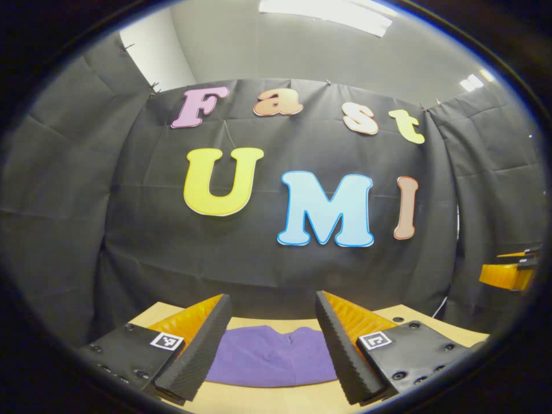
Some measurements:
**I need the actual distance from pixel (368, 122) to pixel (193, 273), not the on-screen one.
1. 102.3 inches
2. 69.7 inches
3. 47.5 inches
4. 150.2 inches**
3

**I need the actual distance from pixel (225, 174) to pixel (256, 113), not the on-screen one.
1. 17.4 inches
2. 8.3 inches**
1

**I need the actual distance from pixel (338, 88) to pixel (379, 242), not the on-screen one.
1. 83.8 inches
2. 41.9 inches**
2

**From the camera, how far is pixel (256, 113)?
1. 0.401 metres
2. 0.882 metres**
2

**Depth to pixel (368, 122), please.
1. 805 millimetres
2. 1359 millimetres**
1

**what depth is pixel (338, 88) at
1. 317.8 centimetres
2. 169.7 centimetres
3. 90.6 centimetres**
3

